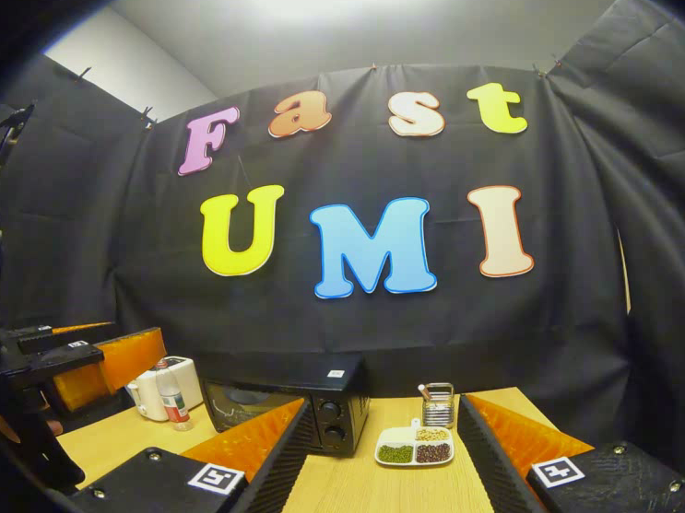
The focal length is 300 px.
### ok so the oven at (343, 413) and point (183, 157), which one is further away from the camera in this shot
Point (183, 157).

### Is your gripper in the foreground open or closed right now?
It's open

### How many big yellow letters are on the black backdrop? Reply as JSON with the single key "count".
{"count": 2}

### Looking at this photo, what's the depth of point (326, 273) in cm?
82.3 cm.

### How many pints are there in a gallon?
Eight pints

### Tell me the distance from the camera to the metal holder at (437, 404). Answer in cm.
55.0 cm.

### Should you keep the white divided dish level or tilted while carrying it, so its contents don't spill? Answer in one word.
Level

